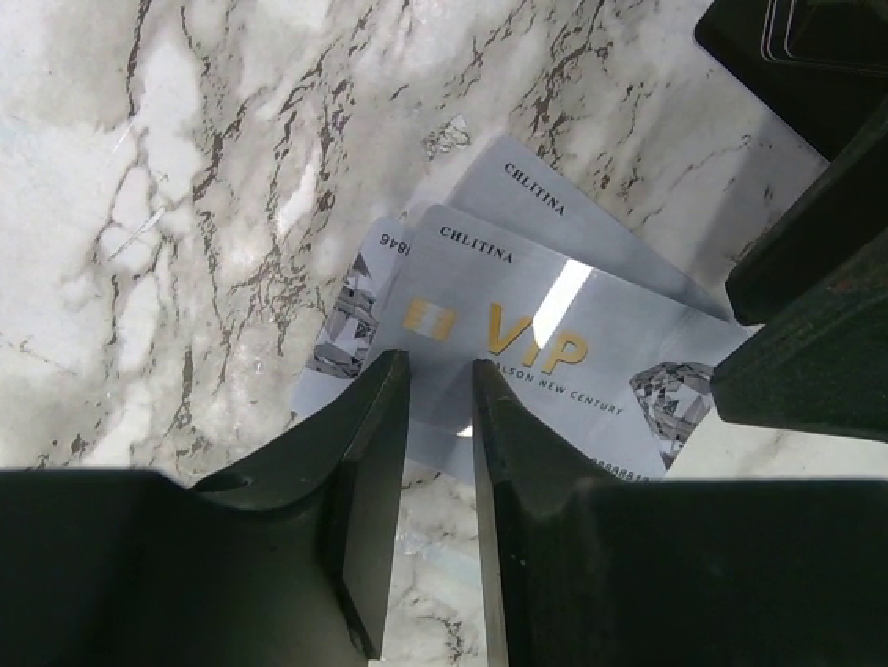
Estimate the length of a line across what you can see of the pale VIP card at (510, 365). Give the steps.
Real span: about 8.8 cm
Endpoints: (383, 313), (685, 437)
Span in the image = sqrt((685 - 383)^2 + (437 - 313)^2) = 326 px
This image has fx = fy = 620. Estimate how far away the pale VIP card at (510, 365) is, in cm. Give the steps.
Depth = focal length * real span / span in the image = 620 * 8.8 / 326 = 16.7 cm
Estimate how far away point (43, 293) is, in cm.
14.1
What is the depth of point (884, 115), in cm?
11.0
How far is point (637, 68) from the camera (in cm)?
14.4
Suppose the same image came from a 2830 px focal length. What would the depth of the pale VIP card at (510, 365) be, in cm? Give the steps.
Depth = focal length * real span / span in the image = 2830 * 8.8 / 326 = 76.4 cm
